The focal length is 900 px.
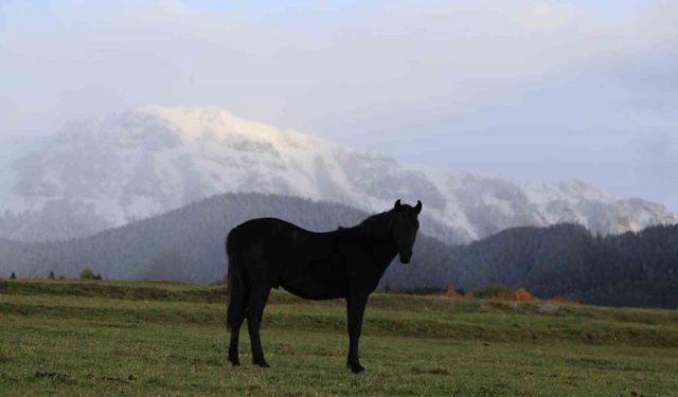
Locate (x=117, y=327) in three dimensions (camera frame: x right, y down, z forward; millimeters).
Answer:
(-10904, 6350, 44125)

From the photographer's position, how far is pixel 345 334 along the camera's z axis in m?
53.6

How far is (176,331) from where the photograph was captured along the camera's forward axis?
4269cm

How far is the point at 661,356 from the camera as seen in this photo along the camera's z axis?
5403cm

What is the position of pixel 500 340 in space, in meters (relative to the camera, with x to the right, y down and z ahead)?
(10.43, 9.16, 57.97)

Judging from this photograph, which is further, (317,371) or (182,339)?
(182,339)

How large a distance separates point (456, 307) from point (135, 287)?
2719 cm

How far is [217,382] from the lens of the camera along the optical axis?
703 inches

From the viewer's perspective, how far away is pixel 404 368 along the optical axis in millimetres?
25141

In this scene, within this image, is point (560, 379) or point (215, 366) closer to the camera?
point (215, 366)

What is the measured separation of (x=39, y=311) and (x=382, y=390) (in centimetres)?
3745

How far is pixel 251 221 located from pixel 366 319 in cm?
3692

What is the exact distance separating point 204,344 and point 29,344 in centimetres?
830

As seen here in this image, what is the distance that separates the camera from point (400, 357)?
33.1 metres

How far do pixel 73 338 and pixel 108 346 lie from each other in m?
5.11

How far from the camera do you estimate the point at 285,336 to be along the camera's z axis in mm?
47281

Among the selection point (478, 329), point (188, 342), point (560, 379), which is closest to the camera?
point (560, 379)

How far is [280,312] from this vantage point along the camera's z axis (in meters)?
59.1

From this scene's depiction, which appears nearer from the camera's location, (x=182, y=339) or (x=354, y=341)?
(x=354, y=341)

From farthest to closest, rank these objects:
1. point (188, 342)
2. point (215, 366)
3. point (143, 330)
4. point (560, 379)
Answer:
point (143, 330)
point (188, 342)
point (560, 379)
point (215, 366)

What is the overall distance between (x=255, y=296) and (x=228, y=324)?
1062 millimetres

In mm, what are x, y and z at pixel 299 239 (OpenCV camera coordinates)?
(-959, 997, 21672)

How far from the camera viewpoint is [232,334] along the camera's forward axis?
71.6 ft
